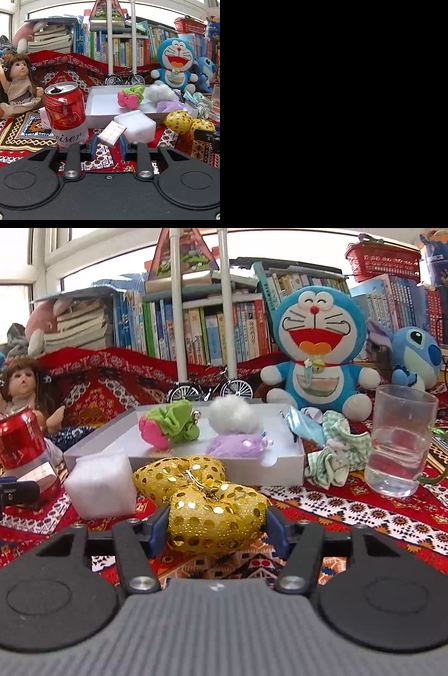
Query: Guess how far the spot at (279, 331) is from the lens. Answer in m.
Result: 0.417 m
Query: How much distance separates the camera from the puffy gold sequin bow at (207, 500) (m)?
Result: 0.138 m
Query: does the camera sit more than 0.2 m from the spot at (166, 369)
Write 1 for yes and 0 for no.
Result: 1
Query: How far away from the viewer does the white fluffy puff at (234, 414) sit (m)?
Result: 0.305 m
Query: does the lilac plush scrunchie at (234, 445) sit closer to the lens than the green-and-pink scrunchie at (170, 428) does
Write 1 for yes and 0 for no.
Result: 1
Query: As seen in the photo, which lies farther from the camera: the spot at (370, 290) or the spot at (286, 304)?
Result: the spot at (370, 290)
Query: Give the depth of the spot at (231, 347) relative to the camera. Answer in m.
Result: 0.514 m
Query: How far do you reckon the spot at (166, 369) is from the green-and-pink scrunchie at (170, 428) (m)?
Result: 0.281 m
